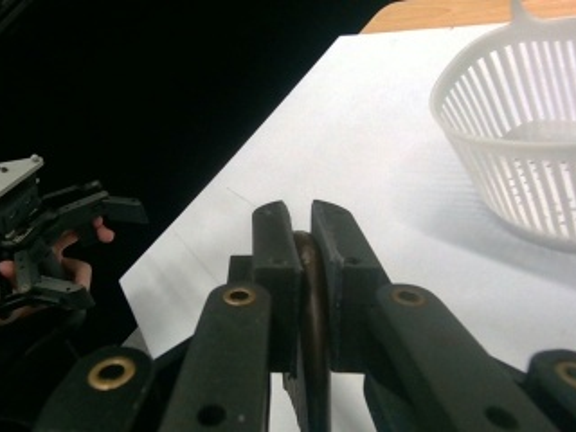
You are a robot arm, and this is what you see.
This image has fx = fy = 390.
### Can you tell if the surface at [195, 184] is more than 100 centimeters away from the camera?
yes

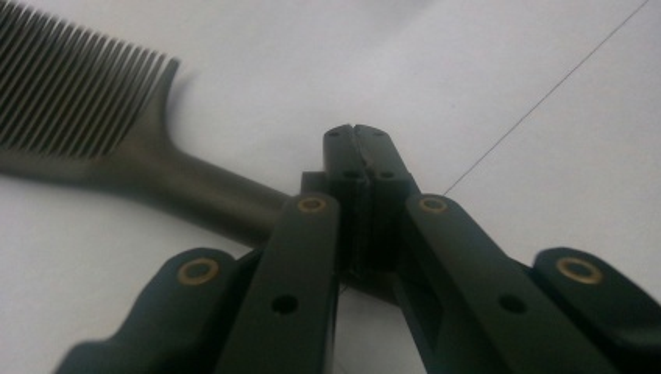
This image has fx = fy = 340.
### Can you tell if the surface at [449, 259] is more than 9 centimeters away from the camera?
no

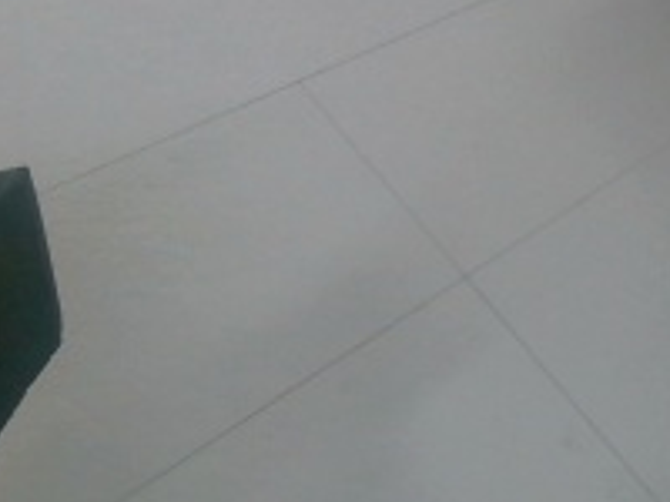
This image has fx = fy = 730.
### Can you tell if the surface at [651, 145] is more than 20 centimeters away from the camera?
yes

